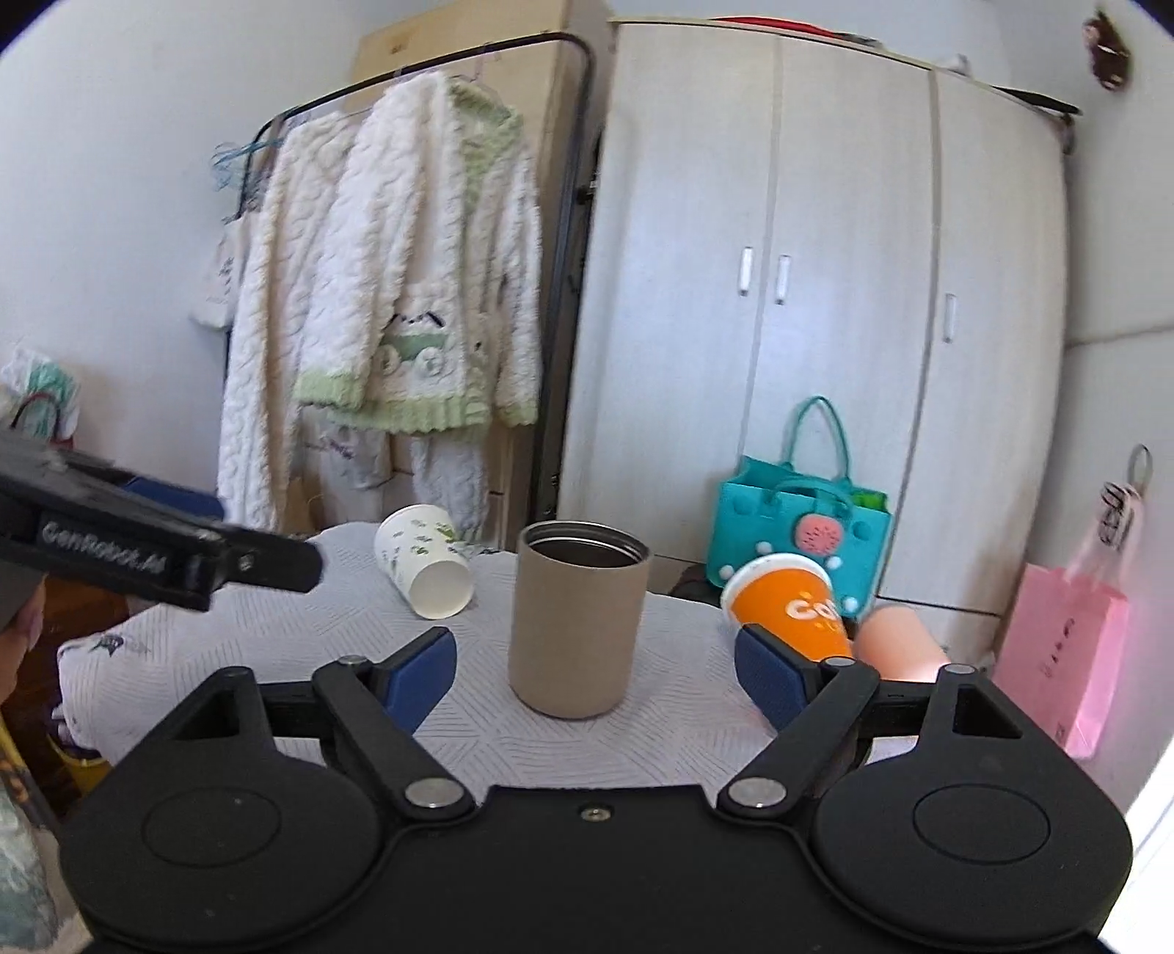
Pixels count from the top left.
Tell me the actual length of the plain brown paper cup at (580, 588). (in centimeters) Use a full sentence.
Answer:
The longest side of the plain brown paper cup at (580, 588) is approximately 11.6 cm.
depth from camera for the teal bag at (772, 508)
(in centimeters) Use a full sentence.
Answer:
Relative to the camera, the teal bag at (772, 508) sits at a depth of 84.7 cm.
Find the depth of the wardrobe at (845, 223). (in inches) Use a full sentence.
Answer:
The z-distance from the camera to the wardrobe at (845, 223) is 34.4 in.
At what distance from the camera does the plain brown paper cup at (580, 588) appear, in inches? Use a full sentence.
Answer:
In this image, the depth of the plain brown paper cup at (580, 588) is roughly 11.0 in.
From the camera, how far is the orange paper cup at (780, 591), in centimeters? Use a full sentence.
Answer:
The orange paper cup at (780, 591) lies at roughly 36.8 cm from the camera.
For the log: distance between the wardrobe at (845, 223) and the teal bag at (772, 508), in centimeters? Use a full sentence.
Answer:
Measured point to point, the wardrobe at (845, 223) and the teal bag at (772, 508) are 59.3 cm apart.
